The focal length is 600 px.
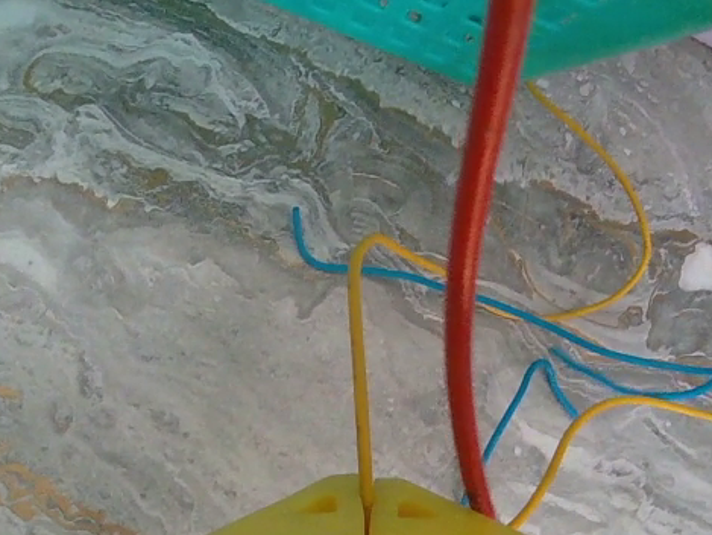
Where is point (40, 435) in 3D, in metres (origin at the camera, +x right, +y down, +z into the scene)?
(-0.074, 0.039, 0.137)

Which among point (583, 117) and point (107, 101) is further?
point (583, 117)

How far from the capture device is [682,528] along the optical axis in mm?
179

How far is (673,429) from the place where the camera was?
183mm

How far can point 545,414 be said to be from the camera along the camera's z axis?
0.172 metres

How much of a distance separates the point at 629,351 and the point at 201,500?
5.20 inches

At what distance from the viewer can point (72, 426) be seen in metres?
0.139

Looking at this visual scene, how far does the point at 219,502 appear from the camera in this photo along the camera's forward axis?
14.5cm

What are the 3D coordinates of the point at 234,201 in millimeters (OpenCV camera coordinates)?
(-32, -17, 157)

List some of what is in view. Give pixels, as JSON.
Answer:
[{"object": "red cable", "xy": [468, 228]}, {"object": "yellow cable", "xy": [359, 364]}]

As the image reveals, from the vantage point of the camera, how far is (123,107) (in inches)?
6.03

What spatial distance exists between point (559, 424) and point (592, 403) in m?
0.013

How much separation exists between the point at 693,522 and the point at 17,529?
0.189 meters

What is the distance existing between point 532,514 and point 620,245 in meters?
0.086

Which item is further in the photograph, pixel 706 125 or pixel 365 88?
pixel 706 125

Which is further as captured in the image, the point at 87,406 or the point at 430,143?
the point at 430,143

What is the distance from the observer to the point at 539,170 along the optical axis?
183 mm

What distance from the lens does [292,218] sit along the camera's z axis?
0.527 ft
